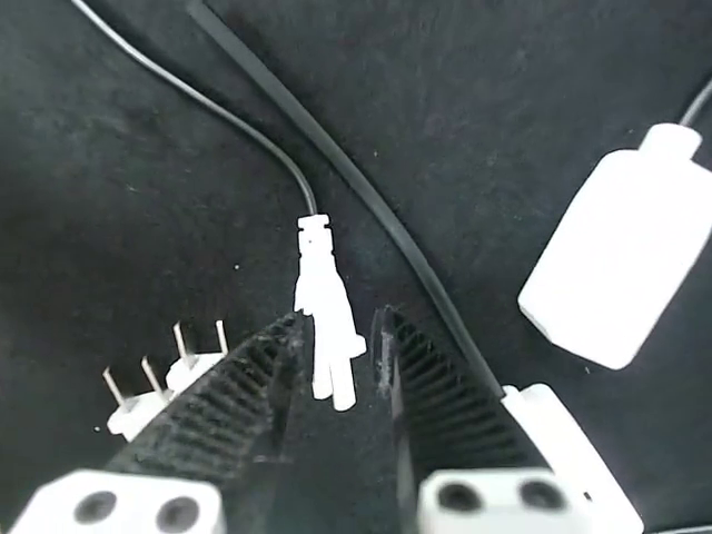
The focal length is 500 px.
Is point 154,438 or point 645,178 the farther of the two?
point 645,178

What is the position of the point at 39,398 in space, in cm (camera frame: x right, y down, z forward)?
(-10.0, 4.5, 16.3)

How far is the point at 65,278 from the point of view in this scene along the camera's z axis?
15.1cm

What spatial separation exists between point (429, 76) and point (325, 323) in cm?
6.8

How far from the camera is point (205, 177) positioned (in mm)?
140

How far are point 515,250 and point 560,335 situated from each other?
0.088ft

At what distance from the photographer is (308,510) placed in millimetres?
171

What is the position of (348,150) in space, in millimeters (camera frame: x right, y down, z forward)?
(0, -30, 136)

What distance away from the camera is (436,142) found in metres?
0.134

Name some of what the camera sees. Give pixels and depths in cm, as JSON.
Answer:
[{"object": "corded white block", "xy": [617, 268], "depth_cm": 11.7}, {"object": "slim plug", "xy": [325, 294], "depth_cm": 12.6}]

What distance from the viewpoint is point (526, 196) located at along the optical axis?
13.7 cm

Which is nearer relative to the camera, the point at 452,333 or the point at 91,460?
the point at 452,333

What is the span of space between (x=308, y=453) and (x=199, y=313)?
58 mm

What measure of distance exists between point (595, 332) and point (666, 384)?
5.0 cm

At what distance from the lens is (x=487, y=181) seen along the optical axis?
13.7cm

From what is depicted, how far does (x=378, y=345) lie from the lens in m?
0.125

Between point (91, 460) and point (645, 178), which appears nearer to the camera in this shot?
point (645, 178)

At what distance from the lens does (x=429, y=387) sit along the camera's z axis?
0.342ft
